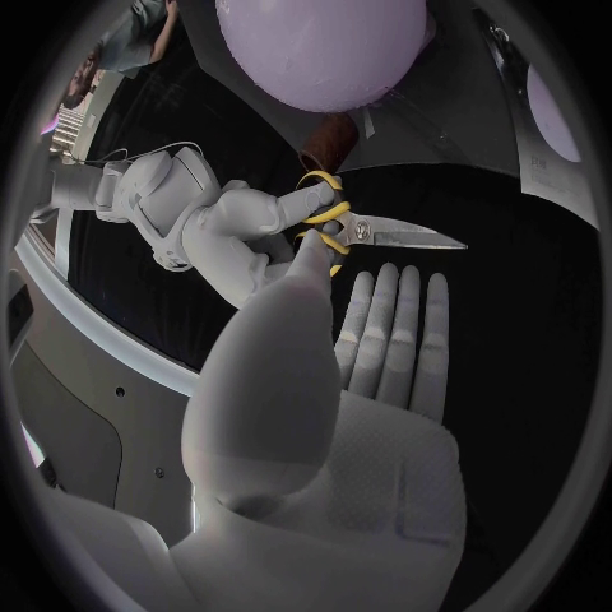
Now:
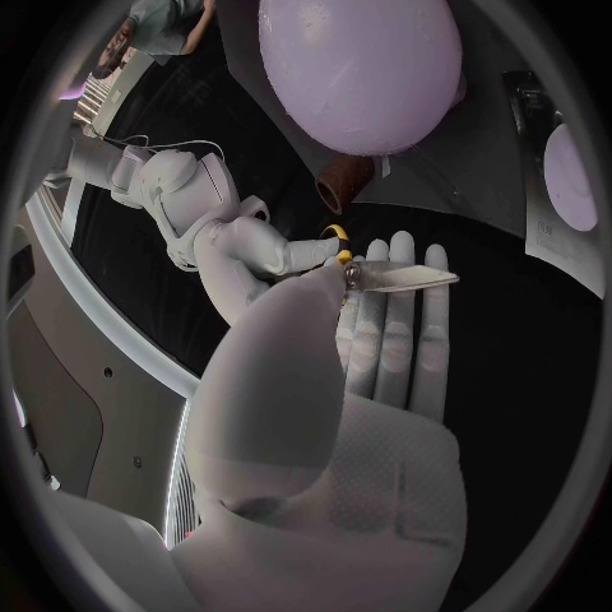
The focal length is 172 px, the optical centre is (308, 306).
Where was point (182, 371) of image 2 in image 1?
[192, 374]
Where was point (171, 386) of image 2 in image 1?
[183, 393]
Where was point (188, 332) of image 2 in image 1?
[193, 335]
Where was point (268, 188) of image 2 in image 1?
[254, 176]
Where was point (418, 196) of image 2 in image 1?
[406, 151]
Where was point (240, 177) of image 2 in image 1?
[225, 171]
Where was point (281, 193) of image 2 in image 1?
[268, 178]
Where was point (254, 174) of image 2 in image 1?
[238, 164]
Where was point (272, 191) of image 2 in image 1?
[259, 179]
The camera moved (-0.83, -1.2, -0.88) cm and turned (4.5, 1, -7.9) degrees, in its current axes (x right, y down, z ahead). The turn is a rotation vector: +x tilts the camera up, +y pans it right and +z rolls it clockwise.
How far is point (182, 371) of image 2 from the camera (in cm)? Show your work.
Same point in image 1: (192, 374)
Lens distortion: too large to triangulate
Estimated depth ≈ 129.1 cm
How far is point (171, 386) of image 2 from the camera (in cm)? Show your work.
Same point in image 1: (183, 393)
Lens distortion: too large to triangulate
Estimated depth ≈ 111.7 cm
